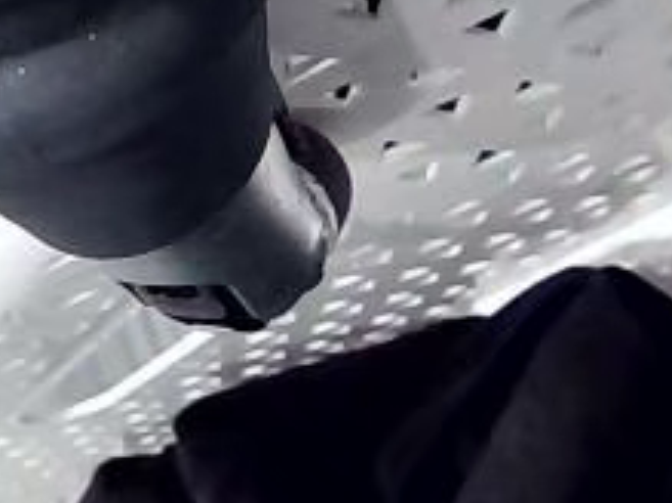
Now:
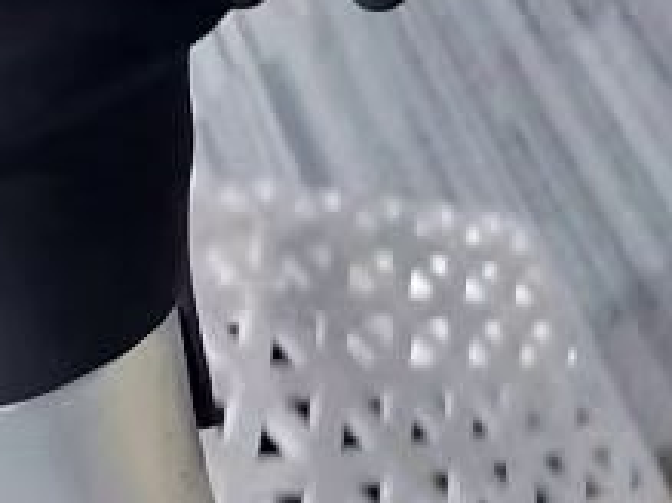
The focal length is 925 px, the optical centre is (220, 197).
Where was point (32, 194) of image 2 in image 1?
on the gripper
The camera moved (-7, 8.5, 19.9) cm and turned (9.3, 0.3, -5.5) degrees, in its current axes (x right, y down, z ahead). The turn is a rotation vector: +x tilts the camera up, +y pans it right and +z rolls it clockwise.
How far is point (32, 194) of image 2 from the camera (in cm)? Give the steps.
Match in image 1: it moves with the camera, so can't triangulate
Depth by eye ≈ 6.3 cm
